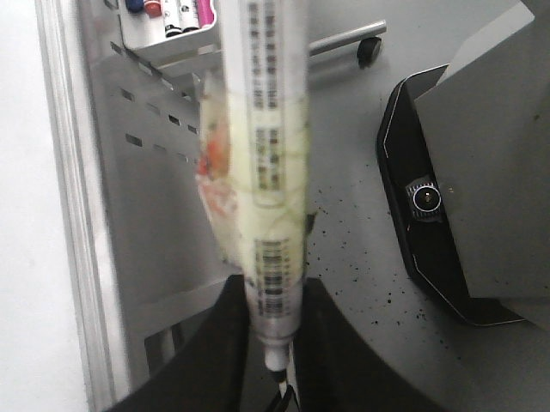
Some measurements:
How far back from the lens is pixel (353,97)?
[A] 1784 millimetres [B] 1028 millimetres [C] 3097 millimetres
B
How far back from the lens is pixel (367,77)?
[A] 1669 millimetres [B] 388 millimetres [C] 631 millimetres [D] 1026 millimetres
D
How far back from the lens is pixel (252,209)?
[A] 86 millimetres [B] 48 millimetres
A
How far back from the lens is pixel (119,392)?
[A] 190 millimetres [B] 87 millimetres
A
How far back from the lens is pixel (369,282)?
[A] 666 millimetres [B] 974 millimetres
B
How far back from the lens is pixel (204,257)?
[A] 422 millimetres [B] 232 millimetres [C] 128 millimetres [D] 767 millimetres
A
